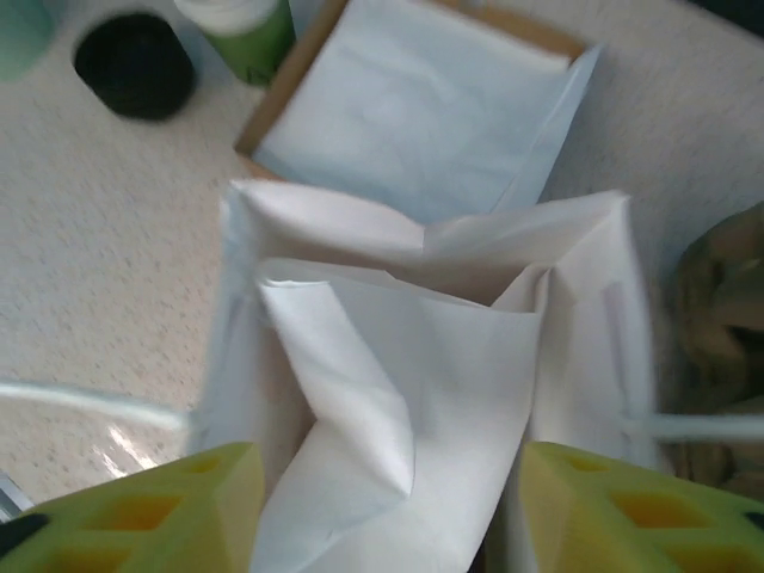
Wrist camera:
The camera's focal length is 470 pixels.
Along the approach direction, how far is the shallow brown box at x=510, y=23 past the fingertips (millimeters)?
382 mm.
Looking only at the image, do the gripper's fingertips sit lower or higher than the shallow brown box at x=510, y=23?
Lower.
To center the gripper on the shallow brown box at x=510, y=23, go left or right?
Right.
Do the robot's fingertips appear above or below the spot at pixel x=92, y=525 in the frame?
Above.
